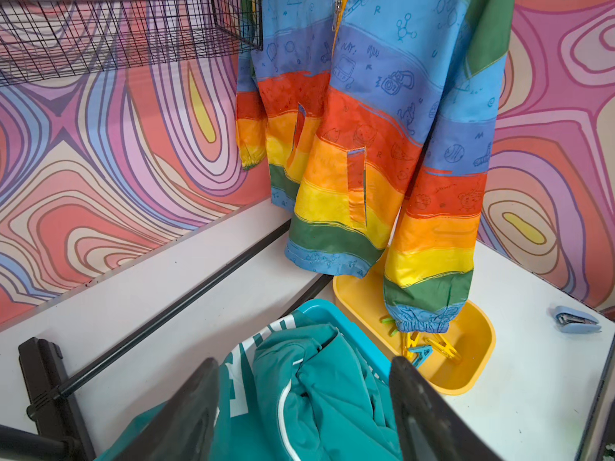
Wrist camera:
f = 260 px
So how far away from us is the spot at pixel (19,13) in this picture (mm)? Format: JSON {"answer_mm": 324}
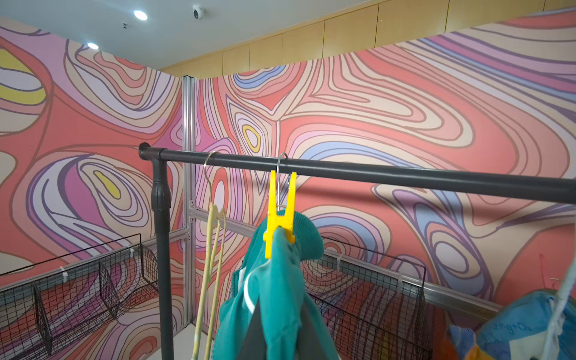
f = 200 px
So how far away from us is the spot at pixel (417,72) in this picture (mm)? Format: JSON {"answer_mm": 428}
